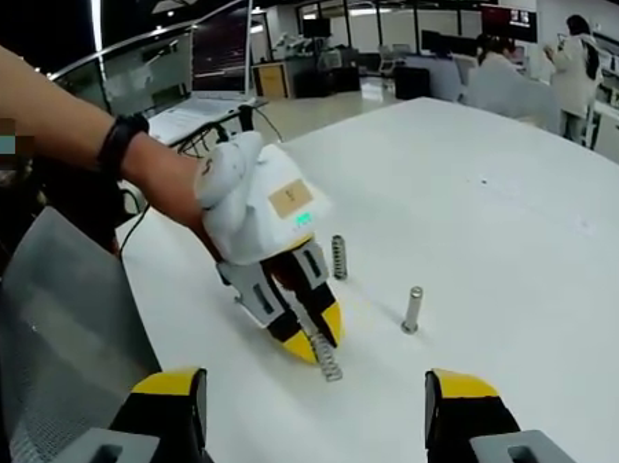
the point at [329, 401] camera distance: 223 millimeters
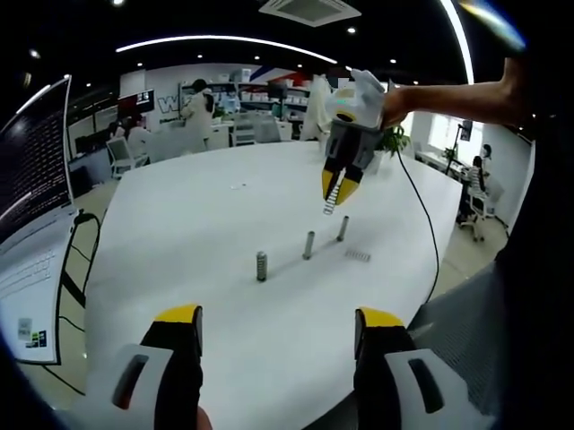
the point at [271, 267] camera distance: 330 millimeters
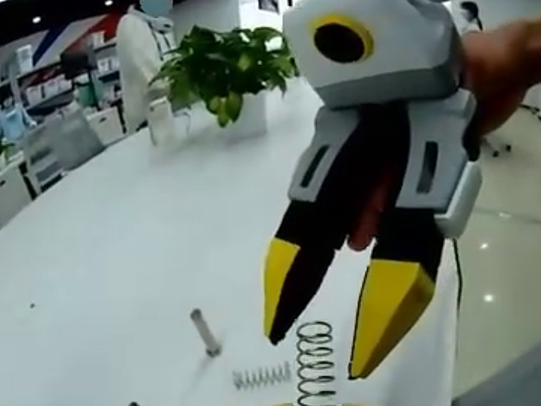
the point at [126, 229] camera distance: 545 millimeters
